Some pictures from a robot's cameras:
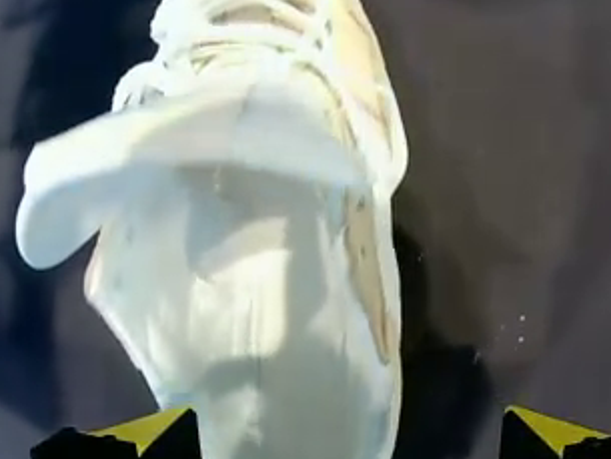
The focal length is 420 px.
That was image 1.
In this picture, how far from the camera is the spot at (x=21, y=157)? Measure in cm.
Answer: Approximately 24.4 cm.
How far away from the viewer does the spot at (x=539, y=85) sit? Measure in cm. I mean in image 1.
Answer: Approximately 20.3 cm.
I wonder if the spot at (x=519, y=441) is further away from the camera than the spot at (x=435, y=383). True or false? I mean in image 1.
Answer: False.
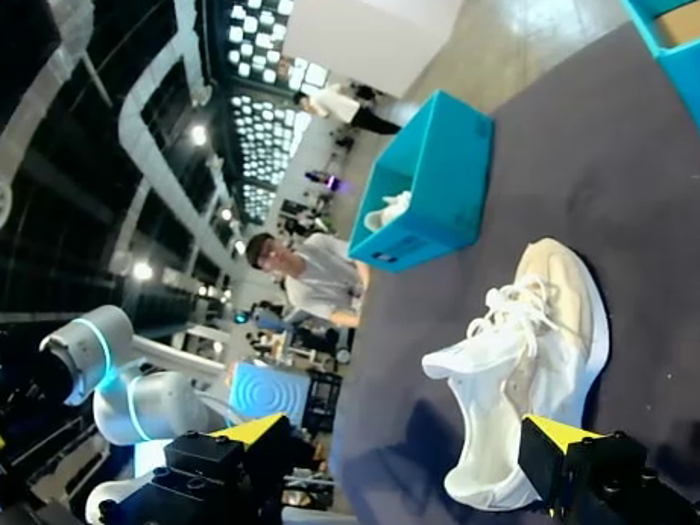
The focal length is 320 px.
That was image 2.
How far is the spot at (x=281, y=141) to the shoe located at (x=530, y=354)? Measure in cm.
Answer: Approximately 793.3 cm.
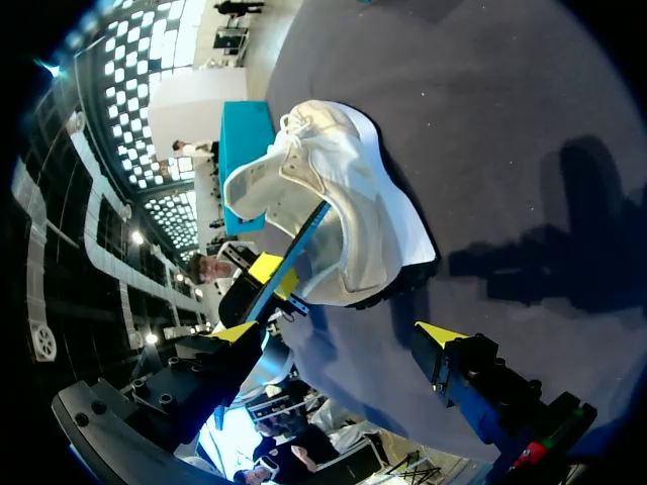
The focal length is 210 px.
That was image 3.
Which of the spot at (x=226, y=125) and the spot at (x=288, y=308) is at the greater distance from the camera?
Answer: The spot at (x=226, y=125).
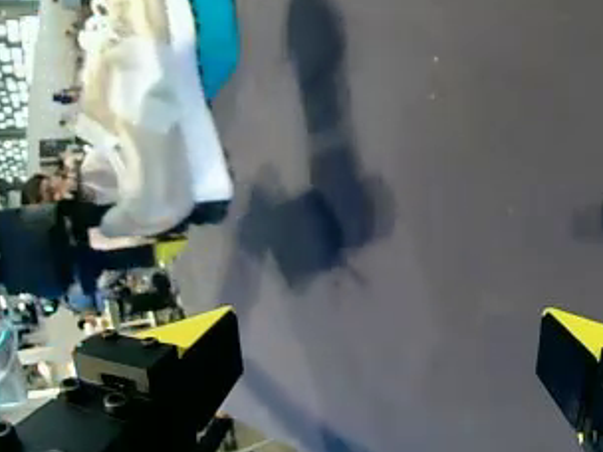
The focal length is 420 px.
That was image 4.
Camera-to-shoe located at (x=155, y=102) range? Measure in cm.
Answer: Approximately 32.5 cm.
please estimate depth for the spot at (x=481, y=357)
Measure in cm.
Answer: Approximately 32.5 cm.
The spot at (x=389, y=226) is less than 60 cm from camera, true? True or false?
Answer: True.
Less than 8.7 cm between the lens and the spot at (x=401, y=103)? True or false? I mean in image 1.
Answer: False.
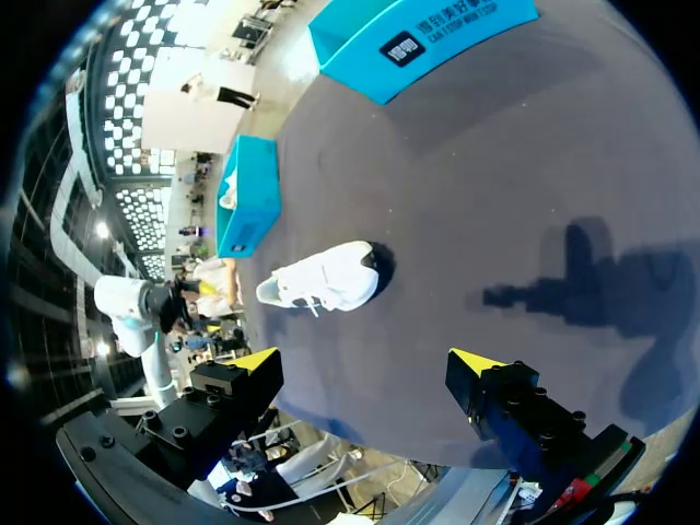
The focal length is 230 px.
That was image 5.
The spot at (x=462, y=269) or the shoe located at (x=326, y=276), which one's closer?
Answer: The spot at (x=462, y=269).
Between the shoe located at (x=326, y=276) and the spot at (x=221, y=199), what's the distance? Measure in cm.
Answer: Approximately 73.0 cm.
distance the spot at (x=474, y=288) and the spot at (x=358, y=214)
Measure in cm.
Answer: Approximately 23.5 cm.
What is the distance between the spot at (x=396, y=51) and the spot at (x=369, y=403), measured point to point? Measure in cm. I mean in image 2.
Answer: Approximately 566.1 cm.
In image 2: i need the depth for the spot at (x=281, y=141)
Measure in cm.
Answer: Approximately 731.2 cm.
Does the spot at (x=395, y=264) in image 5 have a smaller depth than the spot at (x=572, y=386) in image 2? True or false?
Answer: False.
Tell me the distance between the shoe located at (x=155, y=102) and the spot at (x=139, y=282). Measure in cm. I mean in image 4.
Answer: Approximately 394.7 cm.
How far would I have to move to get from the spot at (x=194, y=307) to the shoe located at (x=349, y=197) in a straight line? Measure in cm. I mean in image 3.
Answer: Approximately 757.7 cm.
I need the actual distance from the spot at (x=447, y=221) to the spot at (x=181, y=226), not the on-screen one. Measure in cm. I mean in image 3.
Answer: Approximately 763.2 cm.
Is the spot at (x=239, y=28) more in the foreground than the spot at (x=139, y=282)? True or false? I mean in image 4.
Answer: True.
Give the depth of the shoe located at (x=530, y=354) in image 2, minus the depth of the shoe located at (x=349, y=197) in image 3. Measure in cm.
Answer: 5.3 cm.
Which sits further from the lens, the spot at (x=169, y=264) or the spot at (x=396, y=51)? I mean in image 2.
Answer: The spot at (x=169, y=264).
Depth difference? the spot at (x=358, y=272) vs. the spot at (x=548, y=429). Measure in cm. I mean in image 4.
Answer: Approximately 17.0 cm.
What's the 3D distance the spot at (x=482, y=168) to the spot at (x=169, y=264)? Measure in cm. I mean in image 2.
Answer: Approximately 758.8 cm.
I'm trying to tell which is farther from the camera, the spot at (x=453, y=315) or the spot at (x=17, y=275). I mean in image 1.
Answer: The spot at (x=17, y=275).
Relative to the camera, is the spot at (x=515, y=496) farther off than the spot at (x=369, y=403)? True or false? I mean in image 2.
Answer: False.
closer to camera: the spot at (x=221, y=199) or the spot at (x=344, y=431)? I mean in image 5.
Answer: The spot at (x=344, y=431).
